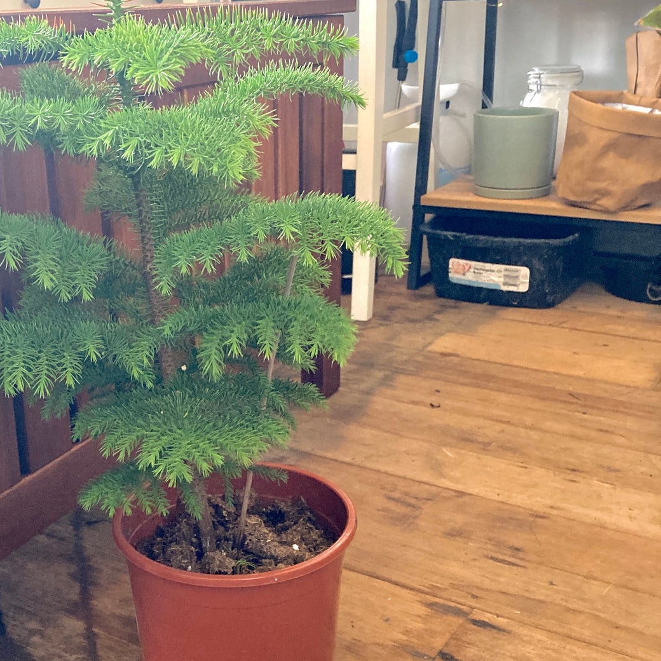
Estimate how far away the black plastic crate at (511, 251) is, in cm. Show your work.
Opposite edges: (427, 251), (585, 271)
Physical size ≈ 35.4 cm
Apparent size = √((585 - 427)² + (271 - 251)²) = 159 px
Focal length ≈ 960 px
Depth = focal length × physical size / apparent size = 960 × 35.4 / 159 = 213.7 cm
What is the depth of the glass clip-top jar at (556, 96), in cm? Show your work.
Opposite edges: (582, 69), (553, 173)
Physical size ≈ 24.9 cm
Apparent size = √((582 - 553)² + (173 - 69)²) = 108 px
Depth = focal length × physical size / apparent size = 960 × 24.9 / 108 = 221.3 cm
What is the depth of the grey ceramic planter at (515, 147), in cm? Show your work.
Opposite edges: (516, 107), (516, 198)
Physical size ≈ 20.4 cm
Apparent size = 198 - 107 = 91 px
Depth = focal length × physical size / apparent size = 960 × 20.4 / 91 = 215.2 cm
